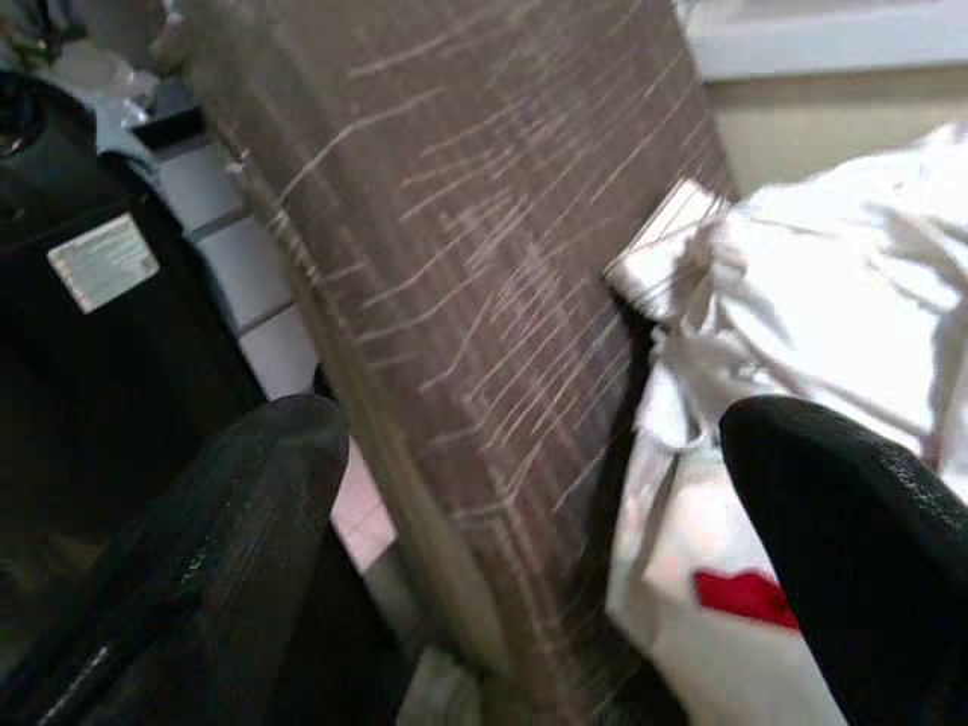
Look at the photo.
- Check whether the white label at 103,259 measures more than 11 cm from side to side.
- No
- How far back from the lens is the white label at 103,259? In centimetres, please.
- 44 cm
